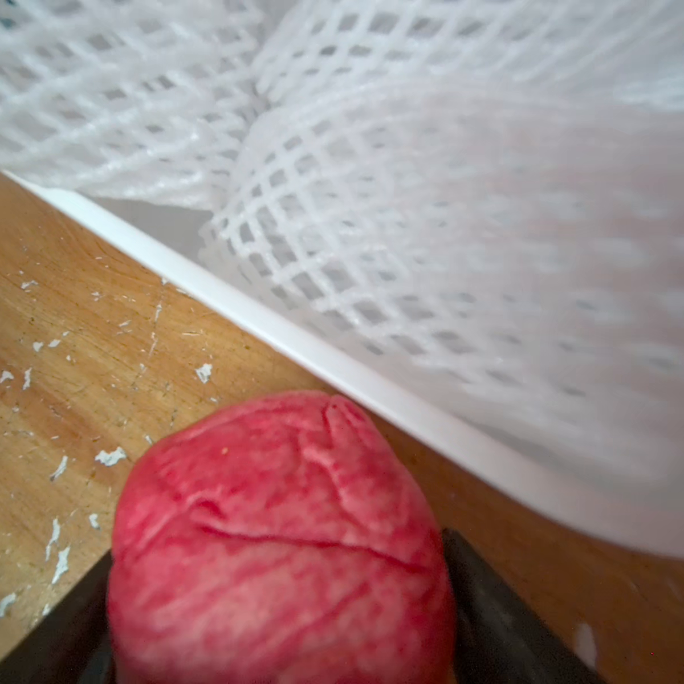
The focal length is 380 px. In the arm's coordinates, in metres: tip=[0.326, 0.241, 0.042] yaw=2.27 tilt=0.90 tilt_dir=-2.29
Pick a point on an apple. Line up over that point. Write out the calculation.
Apple: pixel (276, 533)
Going straight down, the gripper lands at: (293, 551)
Offset right in the picture ≈ 0.003 m
Offset up in the picture ≈ 0.005 m
Picture right, in the arm's axes = (cos(yaw), sin(yaw)) = (cos(2.27), sin(2.27)) = (-0.644, 0.765)
Picture up, in the arm's axes = (-sin(yaw), cos(yaw)) = (-0.765, -0.644)
Move = offset right × picture right + offset up × picture up = 0.003 × (-0.644, 0.765) + 0.005 × (-0.765, -0.644) = (-0.006, -0.001) m
Goal = tip + move = (0.326, 0.241) + (-0.006, -0.001) = (0.320, 0.240) m
Distance to move = √((-0.006)² + (-0.001)²) = 0.006 m
Lined up already (within 0.02 m)? 0.006 < 0.02, so yes
